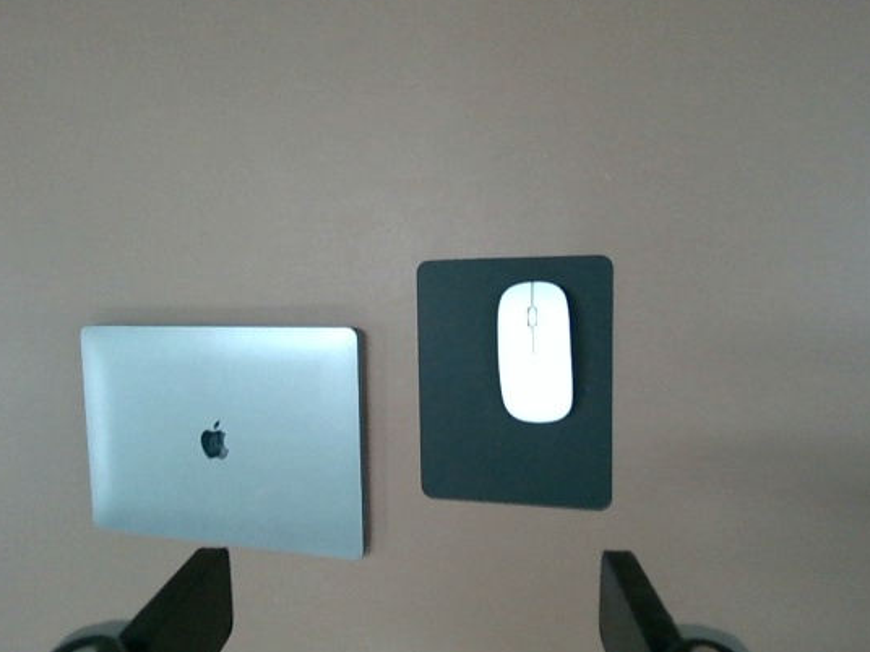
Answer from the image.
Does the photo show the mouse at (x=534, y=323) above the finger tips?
yes

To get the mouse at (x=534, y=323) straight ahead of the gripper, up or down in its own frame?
up

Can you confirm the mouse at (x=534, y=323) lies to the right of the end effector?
yes

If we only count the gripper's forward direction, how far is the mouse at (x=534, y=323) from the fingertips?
33.8 cm

